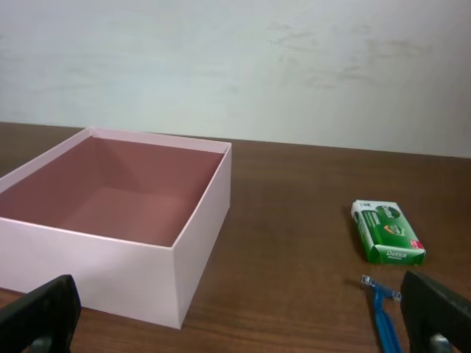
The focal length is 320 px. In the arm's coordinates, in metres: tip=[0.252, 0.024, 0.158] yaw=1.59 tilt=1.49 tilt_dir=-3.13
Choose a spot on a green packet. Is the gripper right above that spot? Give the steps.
Green packet: at (392, 244)
Spot straight below the gripper: below the image
Offset right in the image ≈ 0.174 m
Offset up in the image ≈ 0.193 m
Image right, in the arm's axes = (cos(yaw), sin(yaw)) = (cos(1.59), sin(1.59)) = (-0.019, 1.000)
Image up, in the arm's axes = (-sin(yaw), cos(yaw)) = (-1.000, -0.019)
Move = offset right * image right + offset up * image up = 0.174 * (-0.019, 1.000) + 0.193 * (-1.000, -0.019) = (-0.196, 0.170) m
Target = tip + move = (0.252, 0.024) + (-0.196, 0.170) = (0.056, 0.194) m
Length of the move = sqrt((-0.196)^2 + 0.170^2) = 0.259 m
Lined up (within 0.02 m)? 0.259 >= 0.02, so no
